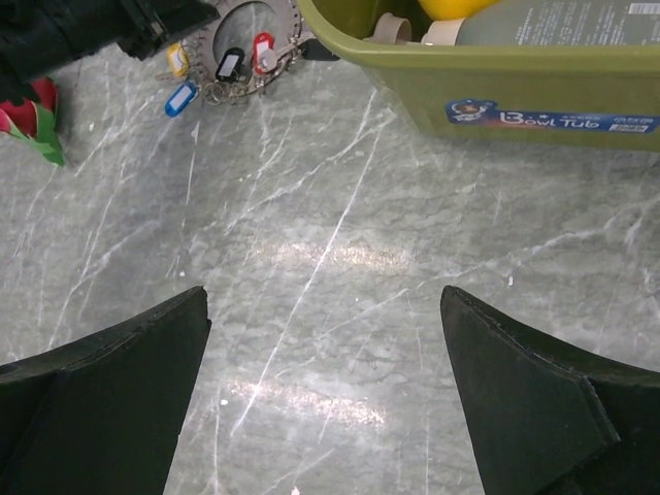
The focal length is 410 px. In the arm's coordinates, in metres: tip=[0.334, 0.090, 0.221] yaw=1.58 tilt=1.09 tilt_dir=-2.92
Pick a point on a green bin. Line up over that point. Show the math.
Green bin: pixel (603, 88)
Going straight down, the gripper lands at: (428, 308)
Gap right in the image ≈ 0.114 m
Gap up in the image ≈ 0.105 m
Image right, in the arm's axes = (cos(yaw), sin(yaw)) = (cos(1.58), sin(1.58)) = (-0.009, 1.000)
Image up, in the arm's axes = (-sin(yaw), cos(yaw)) = (-1.000, -0.009)
Move = gap right · image right + gap up · image up = 0.114 · (-0.009, 1.000) + 0.105 · (-1.000, -0.009) = (-0.106, 0.113) m
New position = tip + move = (0.334, 0.090) + (-0.106, 0.113) = (0.228, 0.203) m
Distance to move = √((-0.106)² + 0.113²) = 0.155 m
Lined up before the move (within 0.02 m)? 0.155 ≥ 0.02, so no
